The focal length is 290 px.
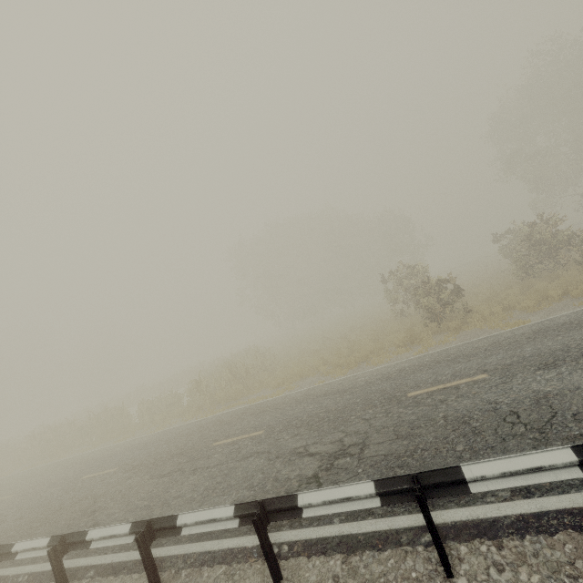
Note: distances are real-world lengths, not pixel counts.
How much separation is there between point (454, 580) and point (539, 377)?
4.30 m

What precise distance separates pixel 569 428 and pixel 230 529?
5338 millimetres

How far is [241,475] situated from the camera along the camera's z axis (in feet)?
20.7

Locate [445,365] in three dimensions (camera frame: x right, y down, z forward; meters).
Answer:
(4.27, 2.05, 8.06)

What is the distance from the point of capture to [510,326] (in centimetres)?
978

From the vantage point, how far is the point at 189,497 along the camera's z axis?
20.4 ft

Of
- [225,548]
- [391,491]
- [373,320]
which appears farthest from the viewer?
[373,320]

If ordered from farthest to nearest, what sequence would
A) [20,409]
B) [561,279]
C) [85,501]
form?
[20,409] → [561,279] → [85,501]

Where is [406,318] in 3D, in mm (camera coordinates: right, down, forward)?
(7134, 1664, 18047)

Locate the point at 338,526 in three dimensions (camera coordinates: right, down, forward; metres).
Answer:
(0.65, 3.23, 4.01)

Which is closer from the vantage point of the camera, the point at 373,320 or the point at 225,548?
the point at 225,548

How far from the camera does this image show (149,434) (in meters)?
13.8

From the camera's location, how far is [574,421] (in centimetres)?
419

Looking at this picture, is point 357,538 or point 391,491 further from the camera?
point 357,538

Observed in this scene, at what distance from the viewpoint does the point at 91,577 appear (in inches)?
201

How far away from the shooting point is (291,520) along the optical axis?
4449 millimetres

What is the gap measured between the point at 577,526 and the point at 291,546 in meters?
3.28

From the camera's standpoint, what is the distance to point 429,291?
46.2ft

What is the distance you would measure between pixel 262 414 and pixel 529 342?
8.10 metres
